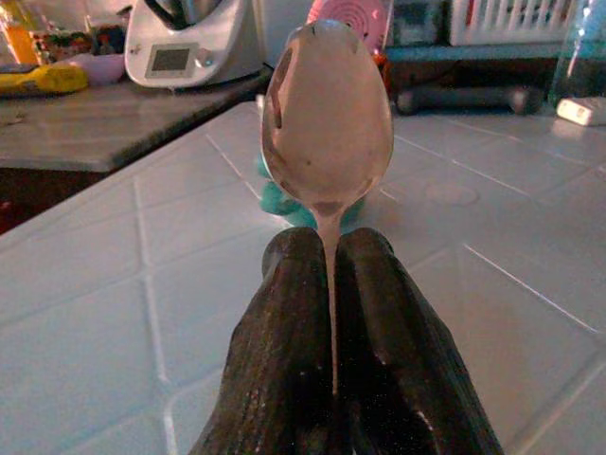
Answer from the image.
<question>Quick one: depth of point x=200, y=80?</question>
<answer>around 79.4 cm</answer>
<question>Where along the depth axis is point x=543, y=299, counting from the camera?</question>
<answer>around 22.1 cm</answer>
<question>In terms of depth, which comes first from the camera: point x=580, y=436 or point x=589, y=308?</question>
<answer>point x=580, y=436</answer>
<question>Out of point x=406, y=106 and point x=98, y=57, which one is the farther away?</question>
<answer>point x=98, y=57</answer>
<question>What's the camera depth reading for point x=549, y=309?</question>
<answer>around 21.4 cm</answer>
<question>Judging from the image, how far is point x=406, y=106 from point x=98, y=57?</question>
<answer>around 88.0 cm</answer>
